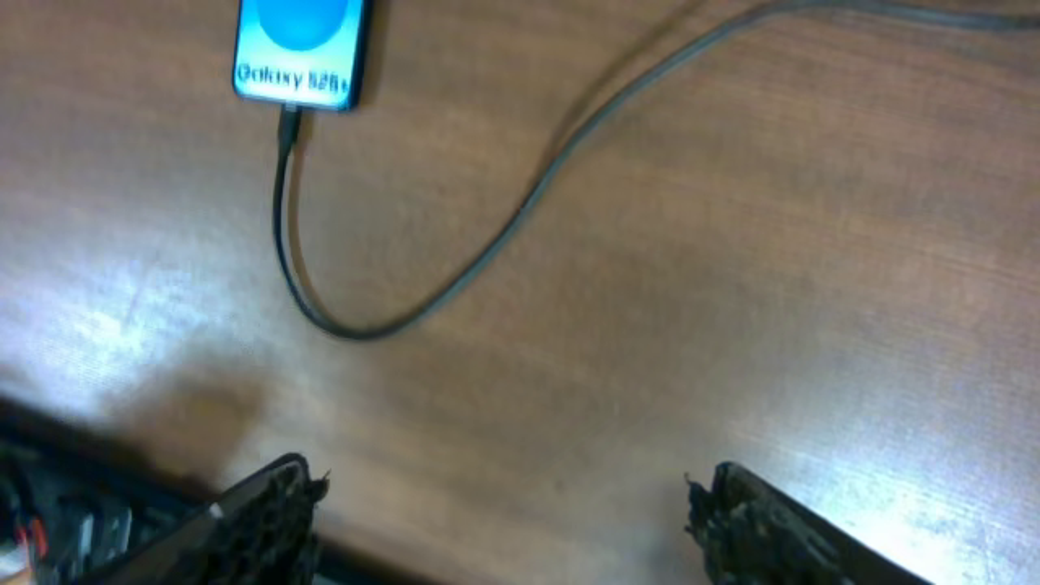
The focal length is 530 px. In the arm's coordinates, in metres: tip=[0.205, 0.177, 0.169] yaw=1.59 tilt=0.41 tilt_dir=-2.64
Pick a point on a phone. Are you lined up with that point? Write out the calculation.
Phone: at (301, 41)
Going straight down, the gripper lands at: (586, 335)
Gap right in the image ≈ -0.153 m
Gap up in the image ≈ 0.154 m
Image right, in the arm's axes = (cos(yaw), sin(yaw)) = (cos(1.59), sin(1.59)) = (-0.019, 1.000)
Image up, in the arm's axes = (-sin(yaw), cos(yaw)) = (-1.000, -0.019)
Move = gap right × image right + gap up × image up = -0.153 × (-0.019, 1.000) + 0.154 × (-1.000, -0.019) = (-0.151, -0.156) m
Target = tip + move = (0.205, 0.177) + (-0.151, -0.156) = (0.054, 0.021) m
Length of the move = √((-0.151)² + (-0.156)²) = 0.217 m
Lined up (within 0.02 m)? 0.217 ≥ 0.02, so no
